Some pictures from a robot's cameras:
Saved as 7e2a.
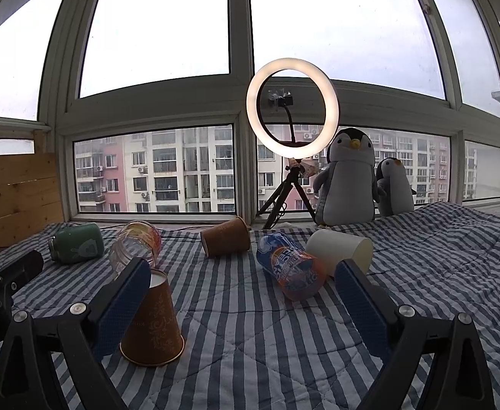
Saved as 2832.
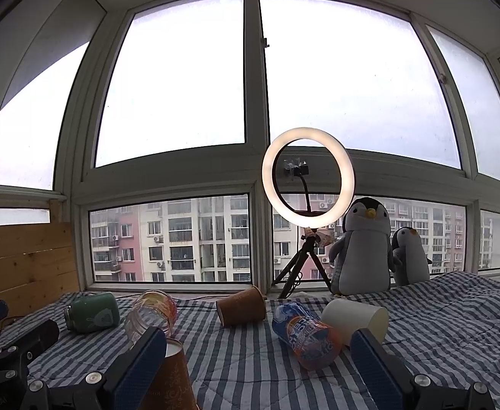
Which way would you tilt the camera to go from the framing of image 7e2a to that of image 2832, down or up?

up

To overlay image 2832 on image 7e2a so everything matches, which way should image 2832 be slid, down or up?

up

